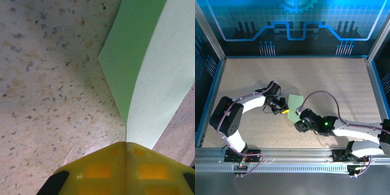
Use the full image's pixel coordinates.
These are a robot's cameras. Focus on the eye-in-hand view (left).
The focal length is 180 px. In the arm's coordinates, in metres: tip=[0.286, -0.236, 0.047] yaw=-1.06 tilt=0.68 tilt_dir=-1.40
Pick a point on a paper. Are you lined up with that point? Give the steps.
Paper: at (179, 52)
Going straight down, the gripper lands at: (89, 109)
Offset right in the picture: about 0.070 m
Offset up in the picture: about 0.022 m
Picture right, in the arm's axes = (cos(yaw), sin(yaw)) = (cos(-1.06), sin(-1.06)) = (0.489, -0.872)
Picture up, in the arm's axes = (-sin(yaw), cos(yaw)) = (0.872, 0.489)
Move = offset right * picture right + offset up * picture up = 0.070 * (0.489, -0.872) + 0.022 * (0.872, 0.489) = (0.053, -0.050) m
New position = tip + move = (0.286, -0.236) + (0.053, -0.050) = (0.339, -0.286) m
Length of the move = sqrt(0.053^2 + (-0.050)^2) = 0.073 m
Lined up (within 0.02 m)? 0.073 >= 0.02, so no
